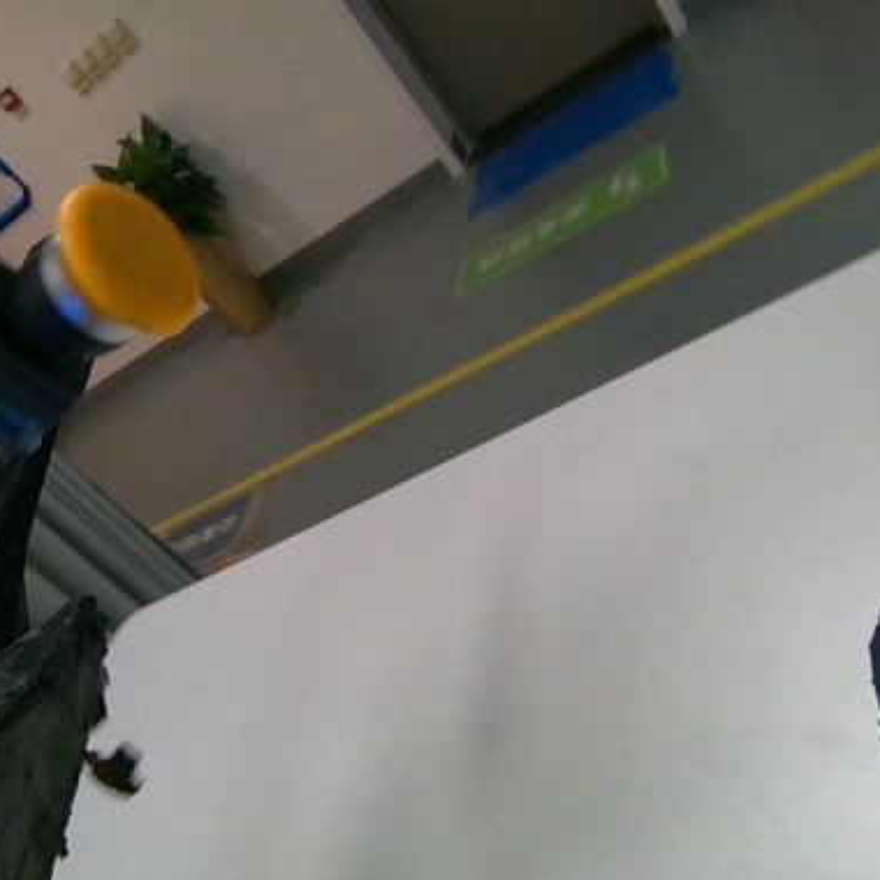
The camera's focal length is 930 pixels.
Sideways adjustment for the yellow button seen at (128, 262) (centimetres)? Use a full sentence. Compared with the fingertips, the yellow button seen at (128, 262) sits off to the side by 6.6 cm left.
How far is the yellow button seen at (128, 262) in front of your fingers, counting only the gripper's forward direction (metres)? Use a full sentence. Counting only the direction the gripper points, the yellow button seen at (128, 262) is ahead of the jaw tips by 0.114 m.
